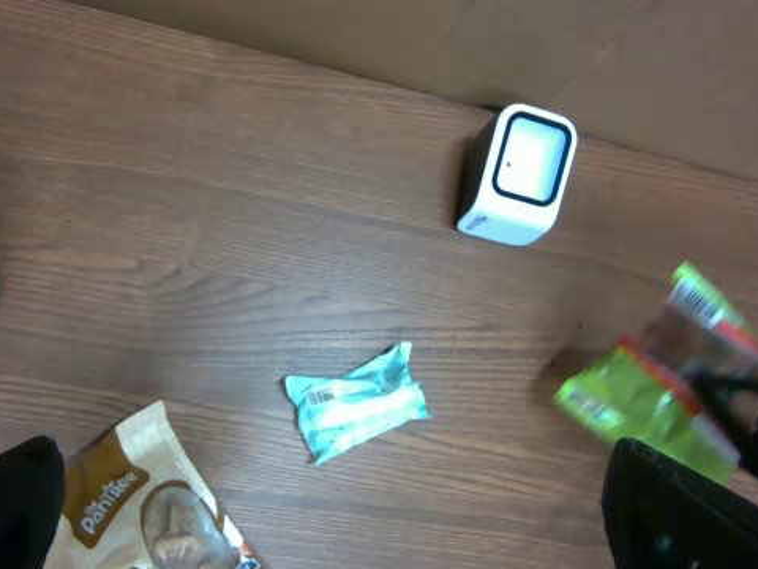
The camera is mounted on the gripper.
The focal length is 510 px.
By how much should the gripper move forward to bring its tips level with the teal packet located at column 352, row 405?
Options: 32 centimeters | 49 centimeters
32 centimeters

Could you work out how far sideways the hand must move to line up with the teal packet located at column 352, row 405?
Options: left 2 centimeters | right 2 centimeters
right 2 centimeters

